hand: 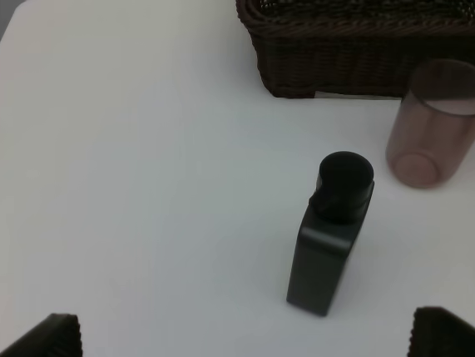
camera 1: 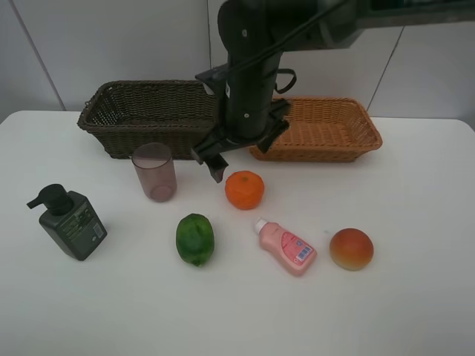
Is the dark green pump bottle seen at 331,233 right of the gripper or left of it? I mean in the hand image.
Right.
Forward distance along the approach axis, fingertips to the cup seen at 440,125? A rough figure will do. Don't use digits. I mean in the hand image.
Two hundred sixty-seven millimetres.
